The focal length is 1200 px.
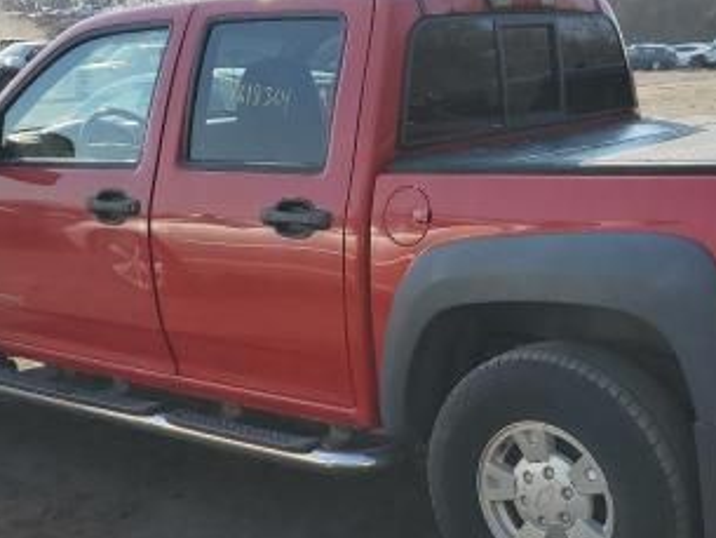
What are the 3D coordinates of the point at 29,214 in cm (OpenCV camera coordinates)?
(-131, -21, 497)

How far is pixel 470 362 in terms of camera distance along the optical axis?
12.8 ft

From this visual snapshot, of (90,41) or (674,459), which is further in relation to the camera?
(90,41)

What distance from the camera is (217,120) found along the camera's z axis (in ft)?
14.4

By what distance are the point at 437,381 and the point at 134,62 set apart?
72.6 inches

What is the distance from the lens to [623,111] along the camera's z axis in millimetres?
5022

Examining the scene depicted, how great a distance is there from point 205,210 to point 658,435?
1817mm

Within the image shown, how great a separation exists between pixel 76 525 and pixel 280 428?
3.18 feet

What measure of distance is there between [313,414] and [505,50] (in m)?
1.50

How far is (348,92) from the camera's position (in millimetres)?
3927

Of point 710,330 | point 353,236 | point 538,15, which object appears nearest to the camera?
point 710,330

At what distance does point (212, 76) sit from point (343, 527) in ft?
5.71

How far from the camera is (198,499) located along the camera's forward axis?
493 cm

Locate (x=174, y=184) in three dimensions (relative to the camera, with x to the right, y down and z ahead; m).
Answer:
(-0.65, -0.30, 4.39)

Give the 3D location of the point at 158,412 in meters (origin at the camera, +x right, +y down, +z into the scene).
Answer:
(-0.76, 0.55, 4.68)

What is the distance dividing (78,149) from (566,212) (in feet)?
7.70

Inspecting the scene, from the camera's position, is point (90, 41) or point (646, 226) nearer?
point (646, 226)

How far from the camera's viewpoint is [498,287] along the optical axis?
3438mm

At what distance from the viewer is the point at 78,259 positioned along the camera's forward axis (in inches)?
189

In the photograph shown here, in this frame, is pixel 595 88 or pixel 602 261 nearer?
pixel 602 261

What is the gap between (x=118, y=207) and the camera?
15.0ft

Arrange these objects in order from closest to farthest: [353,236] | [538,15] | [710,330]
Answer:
[710,330], [353,236], [538,15]

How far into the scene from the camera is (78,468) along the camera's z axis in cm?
537
